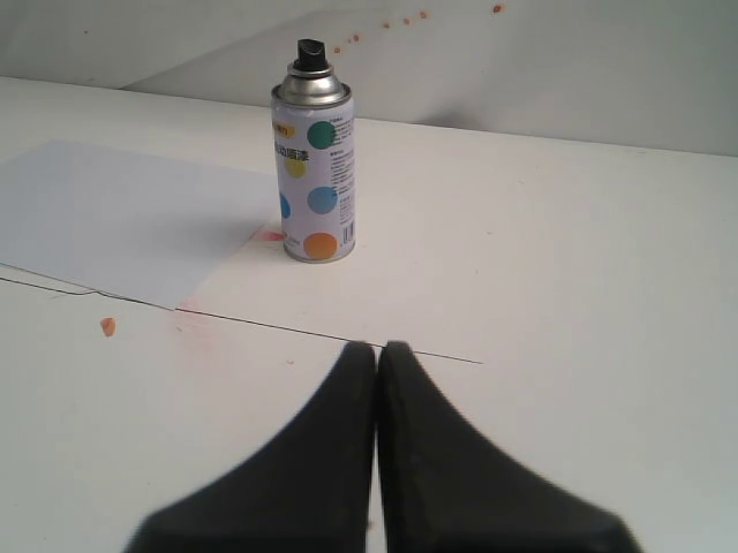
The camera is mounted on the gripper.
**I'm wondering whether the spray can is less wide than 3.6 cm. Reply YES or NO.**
NO

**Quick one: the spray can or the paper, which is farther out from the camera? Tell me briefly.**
The paper, I'd say.

